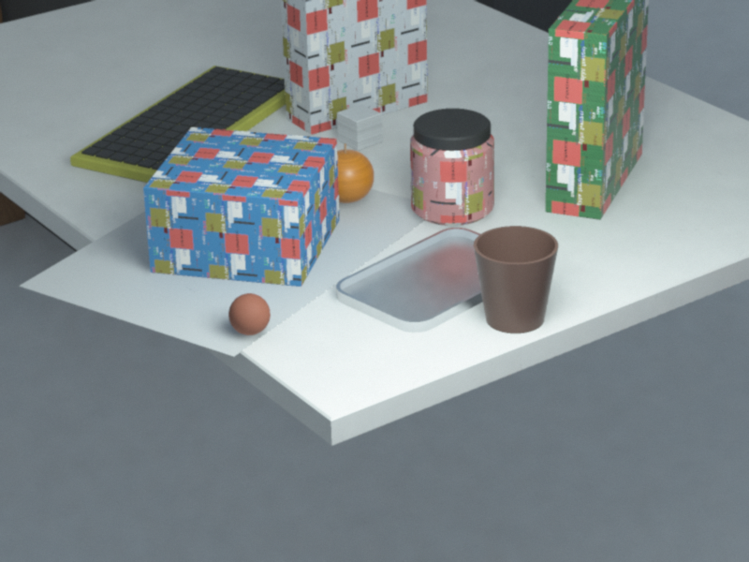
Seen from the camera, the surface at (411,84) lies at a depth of 7.8 ft.
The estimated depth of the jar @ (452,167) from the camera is 6.7 ft.
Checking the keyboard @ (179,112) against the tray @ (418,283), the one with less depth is the tray.
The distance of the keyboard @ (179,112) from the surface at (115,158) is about 0.5 ft.
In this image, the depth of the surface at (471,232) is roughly 6.7 ft.
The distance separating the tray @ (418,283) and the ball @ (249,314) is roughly 0.6 ft.
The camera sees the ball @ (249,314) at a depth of 6.1 ft.
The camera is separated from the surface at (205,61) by 8.3 ft.
